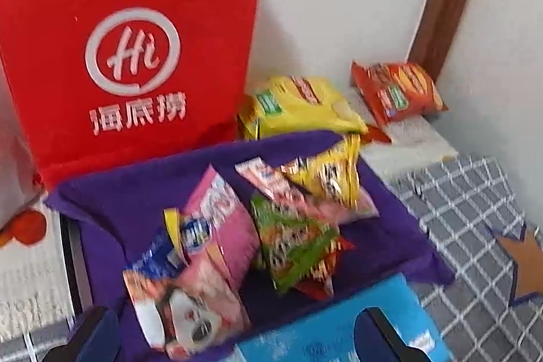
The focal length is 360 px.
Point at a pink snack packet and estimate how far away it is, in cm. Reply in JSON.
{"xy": [257, 172], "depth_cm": 37.7}
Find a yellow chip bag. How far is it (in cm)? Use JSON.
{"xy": [286, 104], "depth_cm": 43.6}
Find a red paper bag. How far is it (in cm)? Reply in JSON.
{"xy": [122, 23], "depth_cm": 24.9}
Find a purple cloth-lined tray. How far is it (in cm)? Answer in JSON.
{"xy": [119, 205], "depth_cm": 35.4}
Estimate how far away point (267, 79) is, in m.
0.467
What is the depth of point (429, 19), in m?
0.541
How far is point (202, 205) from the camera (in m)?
0.286
